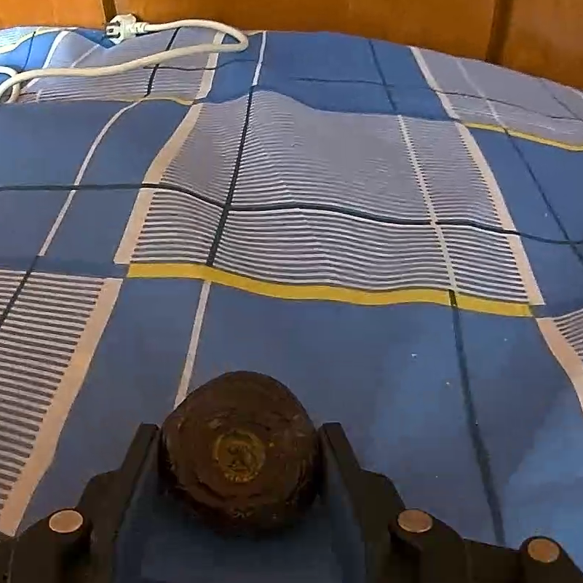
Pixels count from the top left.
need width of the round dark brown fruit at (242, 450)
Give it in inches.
Approx. 1.6 inches
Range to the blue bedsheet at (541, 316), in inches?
Approx. 5.7 inches
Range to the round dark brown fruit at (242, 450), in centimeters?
Approx. 10.2 centimeters
